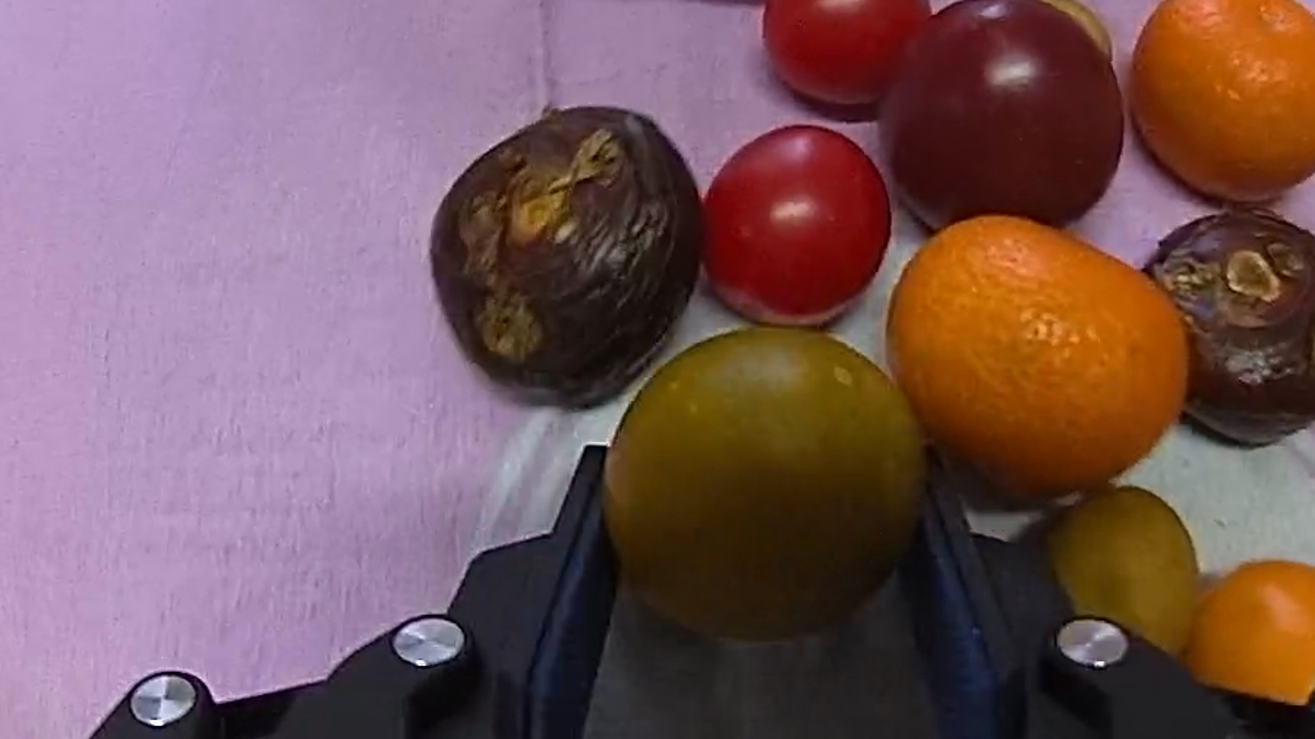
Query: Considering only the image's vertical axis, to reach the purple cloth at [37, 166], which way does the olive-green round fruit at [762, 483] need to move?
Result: Up
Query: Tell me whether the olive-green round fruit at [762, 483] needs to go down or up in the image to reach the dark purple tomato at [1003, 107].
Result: Up
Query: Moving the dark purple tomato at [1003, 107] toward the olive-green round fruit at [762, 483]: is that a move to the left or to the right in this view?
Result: Left
